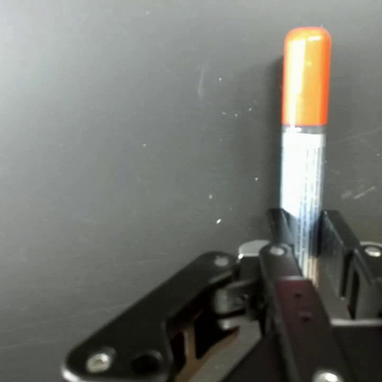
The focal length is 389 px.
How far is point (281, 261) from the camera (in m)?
0.12
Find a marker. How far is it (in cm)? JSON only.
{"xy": [303, 144], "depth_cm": 15.7}
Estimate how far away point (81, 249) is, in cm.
19.9
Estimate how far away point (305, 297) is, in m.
0.10
